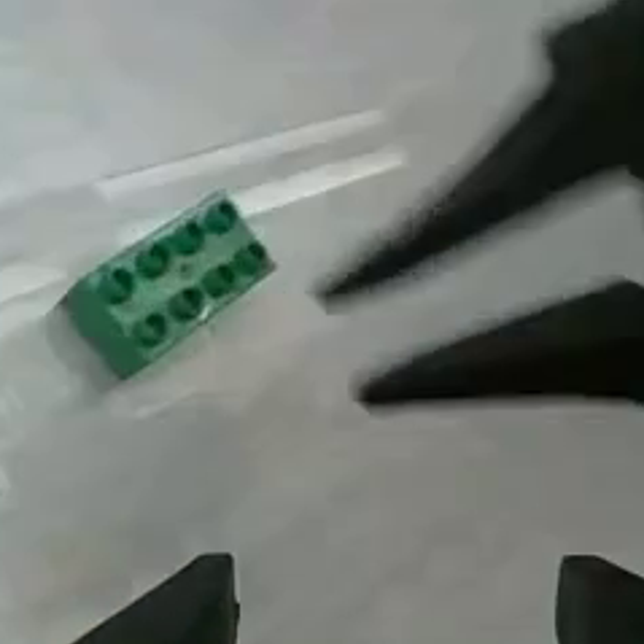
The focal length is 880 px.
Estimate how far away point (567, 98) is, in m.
0.166
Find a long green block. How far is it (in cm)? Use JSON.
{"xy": [171, 284], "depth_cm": 26.9}
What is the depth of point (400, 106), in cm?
38.4
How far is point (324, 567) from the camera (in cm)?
30.4
